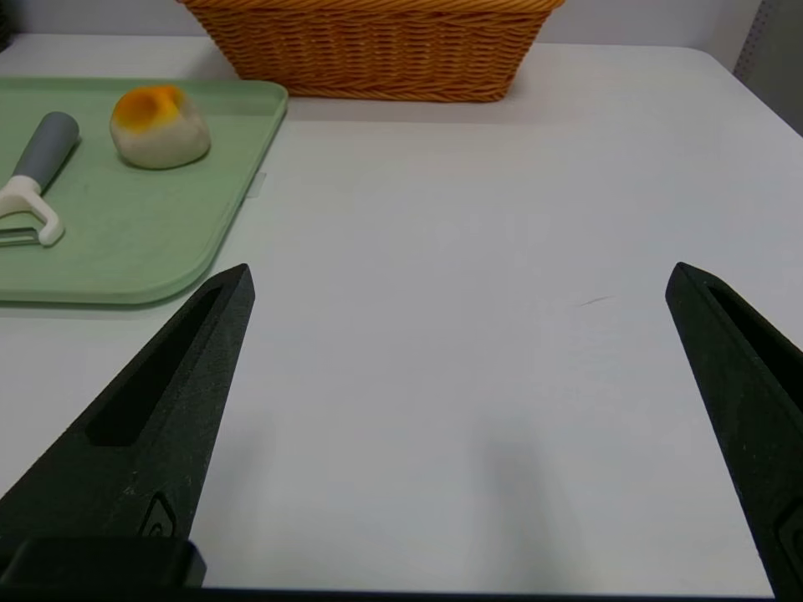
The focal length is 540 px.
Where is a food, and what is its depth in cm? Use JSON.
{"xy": [160, 132], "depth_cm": 34.3}
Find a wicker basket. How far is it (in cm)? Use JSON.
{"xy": [342, 48], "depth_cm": 41.8}
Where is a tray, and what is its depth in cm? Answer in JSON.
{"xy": [145, 218], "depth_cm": 32.0}
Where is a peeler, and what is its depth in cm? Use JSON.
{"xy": [52, 143], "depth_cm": 35.3}
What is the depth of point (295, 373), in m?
0.24
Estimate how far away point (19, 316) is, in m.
0.26
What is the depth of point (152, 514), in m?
0.07
